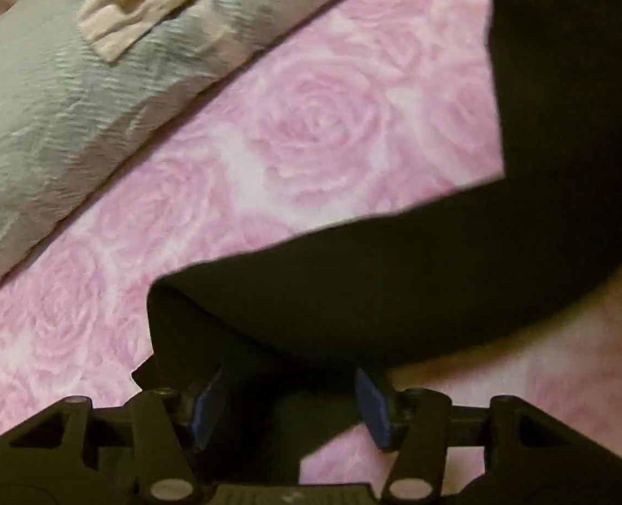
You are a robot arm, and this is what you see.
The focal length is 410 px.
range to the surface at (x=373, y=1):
33.9 cm.
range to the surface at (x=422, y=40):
29.6 cm.
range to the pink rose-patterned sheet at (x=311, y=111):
30.6 cm.
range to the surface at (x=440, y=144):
25.1 cm.
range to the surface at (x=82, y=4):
30.5 cm.
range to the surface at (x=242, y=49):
35.1 cm.
